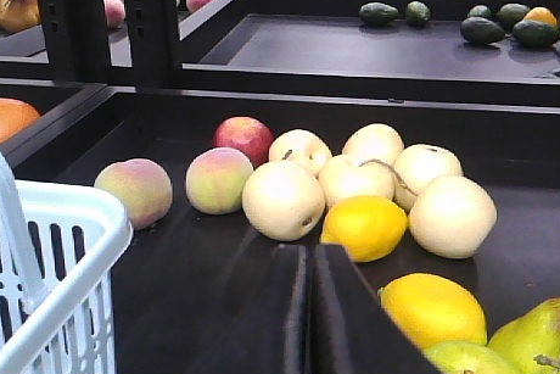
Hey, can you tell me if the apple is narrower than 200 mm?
yes
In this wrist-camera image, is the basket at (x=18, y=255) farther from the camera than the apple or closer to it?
closer
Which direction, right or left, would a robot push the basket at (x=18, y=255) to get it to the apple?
right
